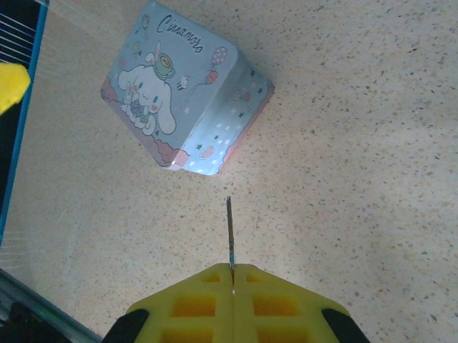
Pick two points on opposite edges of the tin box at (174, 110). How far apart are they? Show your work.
Physical size ≈ 12.7 cm
Edges: (150, 154), (216, 35)
Size in pixels = √((216 − 150)² + (154 − 35)²) = 136 px
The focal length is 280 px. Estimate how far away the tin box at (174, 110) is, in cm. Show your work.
Depth = focal length × physical size / size in pixels = 280 × 12.7 / 136 = 26.1 cm
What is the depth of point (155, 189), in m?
0.375
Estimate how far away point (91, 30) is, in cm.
55.0
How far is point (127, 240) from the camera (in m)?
0.393
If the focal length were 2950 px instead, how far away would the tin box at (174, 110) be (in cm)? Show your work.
Depth = focal length × physical size / size in pixels = 2950 × 12.7 / 136 = 275.5 cm
